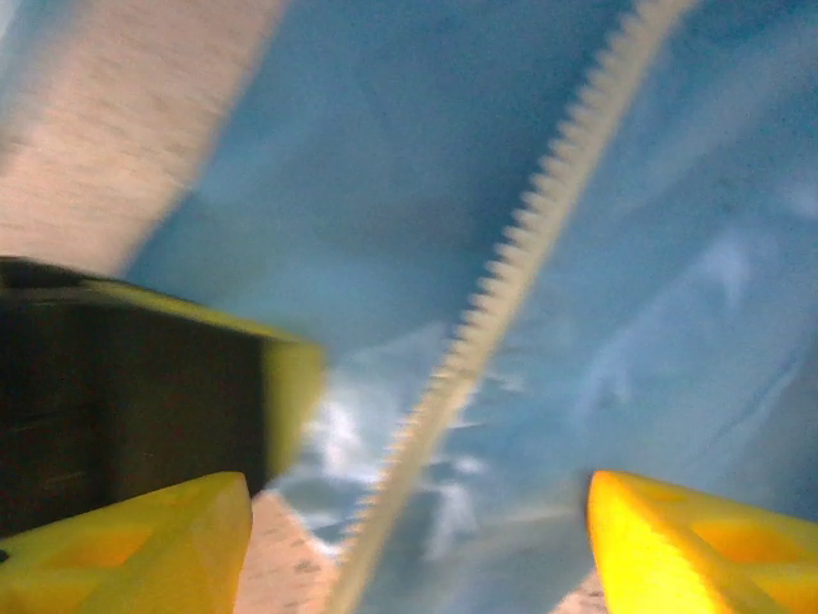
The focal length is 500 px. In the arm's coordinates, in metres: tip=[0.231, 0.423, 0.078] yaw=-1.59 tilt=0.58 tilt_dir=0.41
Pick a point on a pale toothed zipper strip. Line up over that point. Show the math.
Pale toothed zipper strip: pixel (594, 115)
Going straight down, the gripper lands at: (468, 440)
Gap right in the picture: about 0.038 m
Gap up in the picture: about 0.093 m
Picture right, in the arm's axes = (cos(yaw), sin(yaw)) = (cos(-1.59), sin(-1.59)) = (-0.019, -1.000)
Picture up, in the arm's axes = (-sin(yaw), cos(yaw)) = (1.000, -0.019)
Move = gap right * picture right + gap up * picture up = 0.038 * (-0.019, -1.000) + 0.093 * (1.000, -0.019) = (0.092, -0.040) m
Goal = tip + move = (0.231, 0.423) + (0.092, -0.040) = (0.323, 0.383) m
Distance to move = sqrt(0.092^2 + (-0.040)^2) = 0.100 m
Lined up before moving (within 0.02 m)? 0.100 >= 0.02, so no
